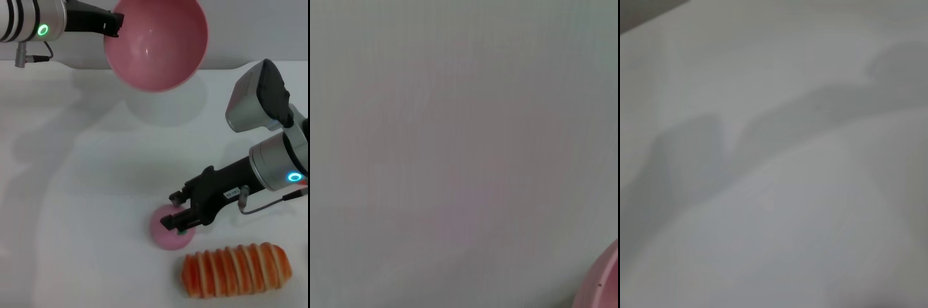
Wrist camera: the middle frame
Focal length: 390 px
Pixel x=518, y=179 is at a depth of 30 centimetres.
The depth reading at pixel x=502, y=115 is 26 centimetres.
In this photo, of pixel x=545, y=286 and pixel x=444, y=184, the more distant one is pixel x=545, y=286.
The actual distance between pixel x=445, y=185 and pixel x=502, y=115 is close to 6 centimetres.
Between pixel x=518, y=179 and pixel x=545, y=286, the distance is 16 centimetres.
